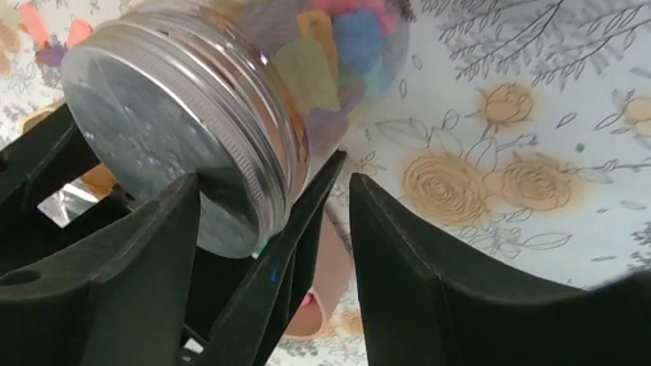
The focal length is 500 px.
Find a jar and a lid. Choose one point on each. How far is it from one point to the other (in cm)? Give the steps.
Jar: at (235, 78), depth ≈ 12.7 cm
Lid: at (163, 115), depth ≈ 13.3 cm
Gap in the image plane ≈ 2.2 cm
Depth gap = 13.3 − 12.7 = 0.6 cm
Total distance = √(gap in the image plane² + depth gap²) = √(2.2² + 0.6²) = 2.3 cm
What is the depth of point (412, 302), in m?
0.08
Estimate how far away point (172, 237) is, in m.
0.11
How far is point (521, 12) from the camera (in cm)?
17.9
